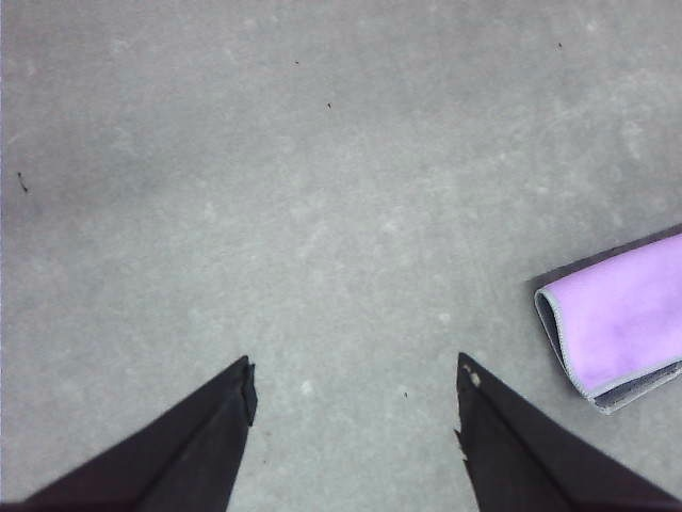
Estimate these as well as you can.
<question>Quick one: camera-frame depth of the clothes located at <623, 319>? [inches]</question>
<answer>16.4 inches</answer>
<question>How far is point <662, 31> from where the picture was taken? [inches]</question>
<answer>18.8 inches</answer>
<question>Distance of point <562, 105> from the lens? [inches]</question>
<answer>17.6 inches</answer>
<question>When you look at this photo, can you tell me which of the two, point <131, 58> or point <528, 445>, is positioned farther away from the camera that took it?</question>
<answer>Point <131, 58></answer>
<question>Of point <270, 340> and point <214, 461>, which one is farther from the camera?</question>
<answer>Point <270, 340></answer>
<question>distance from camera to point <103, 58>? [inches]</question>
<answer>14.8 inches</answer>
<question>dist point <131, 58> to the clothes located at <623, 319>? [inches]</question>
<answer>18.0 inches</answer>
